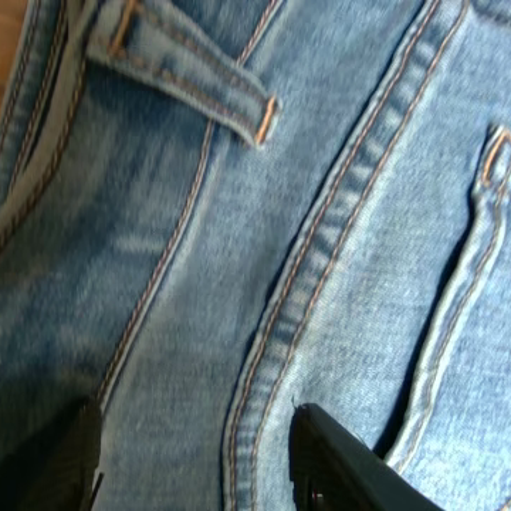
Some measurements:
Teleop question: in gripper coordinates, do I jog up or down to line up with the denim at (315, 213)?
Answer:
up
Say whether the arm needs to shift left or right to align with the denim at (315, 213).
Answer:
right
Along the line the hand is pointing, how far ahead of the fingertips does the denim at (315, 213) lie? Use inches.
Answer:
2.1
